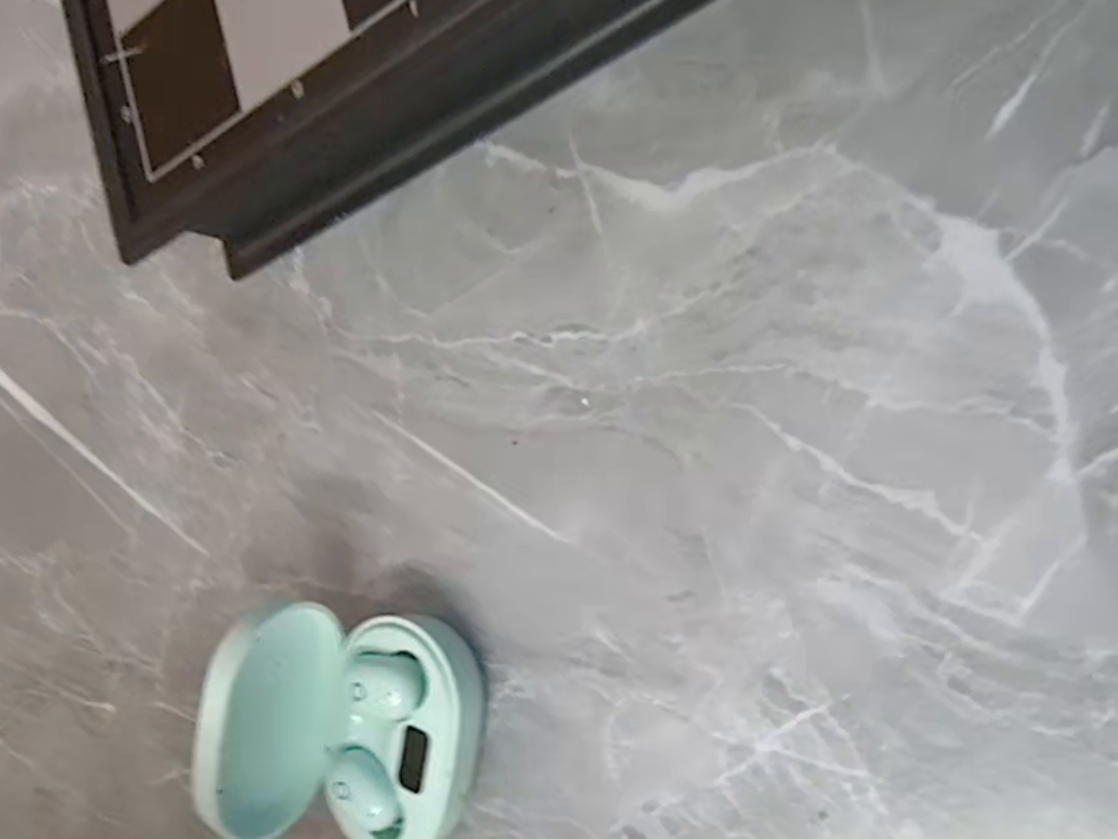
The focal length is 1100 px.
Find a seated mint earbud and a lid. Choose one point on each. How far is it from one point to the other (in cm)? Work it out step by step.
Seated mint earbud: at (363, 785), depth ≈ 26.9 cm
Lid: at (275, 676), depth ≈ 27.3 cm
Offset across the image ≈ 3.3 cm
Depth offset = 27.3 − 26.9 = 0.4 cm
Distance = √(offset across the image² + depth offset²) = √(3.3² + 0.4²) = 3.3 cm
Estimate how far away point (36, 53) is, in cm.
35.5
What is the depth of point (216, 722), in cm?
26.6
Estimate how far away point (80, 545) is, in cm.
36.2
